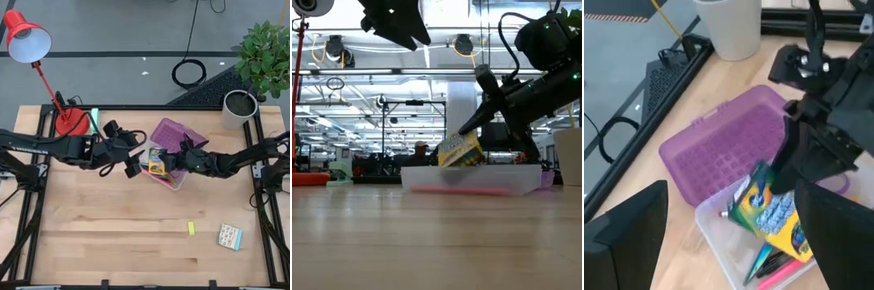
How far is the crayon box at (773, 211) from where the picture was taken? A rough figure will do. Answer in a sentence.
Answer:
Its depth is about 27 cm.
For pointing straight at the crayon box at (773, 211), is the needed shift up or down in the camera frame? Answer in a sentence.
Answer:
Go down.
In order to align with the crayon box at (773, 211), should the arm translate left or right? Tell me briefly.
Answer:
Right, that's it.
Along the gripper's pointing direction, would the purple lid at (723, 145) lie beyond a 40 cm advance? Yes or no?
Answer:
No.
